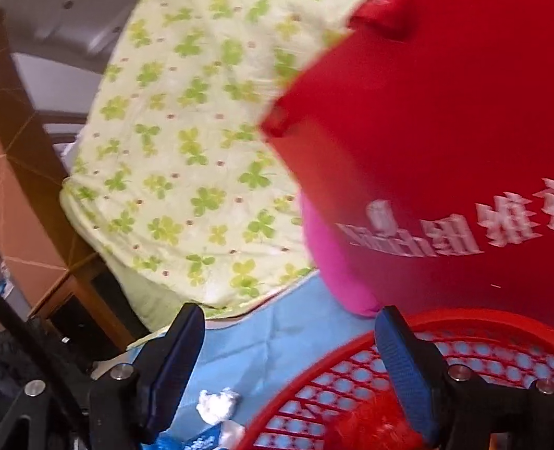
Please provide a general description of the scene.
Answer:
Two dark gripper fingers extend into the view above a light blue surface, with a perforated red plastic basket at the lower right. A large red item bearing pale lettering occupies the upper right, and a pale fabric with a leafy pattern hangs behind. A small crumpled white item lies on the blue surface, and brown panelling is visible at the left.
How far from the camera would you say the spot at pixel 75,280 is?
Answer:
About 104.1 centimeters from the camera.
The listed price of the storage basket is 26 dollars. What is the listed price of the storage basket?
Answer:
26 dollars
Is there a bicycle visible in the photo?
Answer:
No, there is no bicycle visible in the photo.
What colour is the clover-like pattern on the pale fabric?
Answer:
Green and yellow-green
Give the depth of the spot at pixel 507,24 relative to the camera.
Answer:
9.7 centimeters, roughly.
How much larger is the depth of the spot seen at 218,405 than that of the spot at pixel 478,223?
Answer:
28.2 centimeters.
